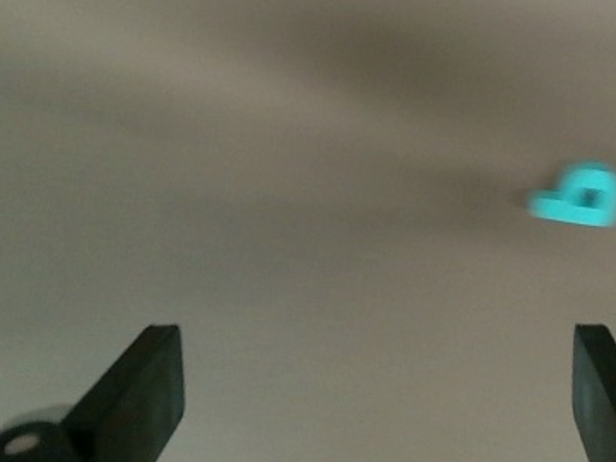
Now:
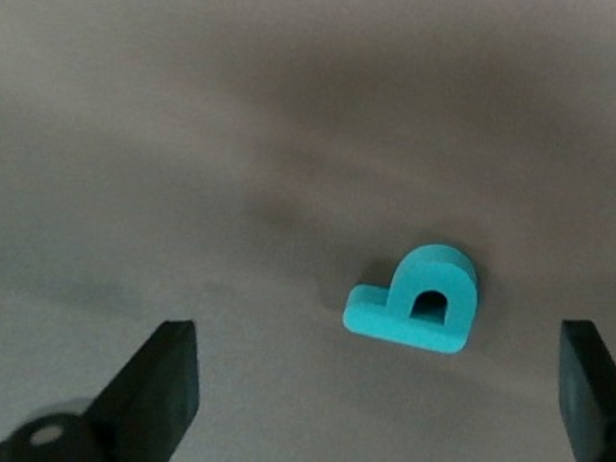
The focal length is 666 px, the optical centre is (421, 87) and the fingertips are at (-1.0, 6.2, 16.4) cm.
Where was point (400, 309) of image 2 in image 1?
[567, 202]
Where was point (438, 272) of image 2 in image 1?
[594, 178]
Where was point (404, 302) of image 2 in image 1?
[571, 197]
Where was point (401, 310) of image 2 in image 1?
[568, 202]
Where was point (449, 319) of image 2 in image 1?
[603, 205]
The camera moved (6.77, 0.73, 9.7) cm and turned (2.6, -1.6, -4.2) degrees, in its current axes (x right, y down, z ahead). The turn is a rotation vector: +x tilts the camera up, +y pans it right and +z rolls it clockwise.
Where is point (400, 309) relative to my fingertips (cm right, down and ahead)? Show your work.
Same point in image 1: (567, 202)
Lens distortion: small
Corrected for the turn = (567, 202) rotated by (-2.6, 1.6, 4.2) degrees = (578, 245)
Shift in x = 578 − 400 = 178 px
Pixels from centre = 578 − 421 = 157 px
Depth = (focal length × move right − pixels from centre × move ahead) / shift = (666 × 6.77 − 157 × 9.7) / 178 = (4508.82 − 1522.9) / 178 = 2985.92 / 178 = 16.8 cm
Right of the camera = (x − centre x) × depth / focal length = (400 − 421) × 16.8 / 666 = -0.5 cm
Down from the camera = (y − centre y) × depth / focal length = (309 − 87) × 16.8 / 666 = 5.6 cm
From the fingertips = (right, down, depth) − fingertips = (-0.5, 5.6, 16.8) − (-1.0, 6.2, 16.4) = (0.5, -0.6, 0.4) cm
Is that point where the fingertips would close? yes
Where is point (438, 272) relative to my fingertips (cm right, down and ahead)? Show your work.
Same point in image 1: (594, 178)
Lens distortion: small
Corrected for the turn = (594, 178) rotated by (-2.6, 1.6, 4.2) degrees = (607, 223)
Shift in x = 607 − 438 = 169 px
Pixels from centre = 607 − 421 = 186 px
Depth = (focal length × move right − pixels from centre × move ahead) / shift = (666 × 6.77 − 186 × 9.7) / 169 = (4508.82 − 1804.2) / 169 = 2704.62 / 169 = 16.0 cm
Right of the camera = (x − centre x) × depth / focal length = (438 − 421) × 16.0 / 666 = 0.4 cm
Down from the camera = (y − centre y) × depth / focal length = (272 − 87) × 16.0 / 666 = 4.4 cm
From the fingertips = (right, down, depth) − fingertips = (0.4, 4.4, 16.0) − (-1.0, 6.2, 16.4) = (1.4, -1.8, -0.4) cm
Is that point where the fingertips would close? maybe
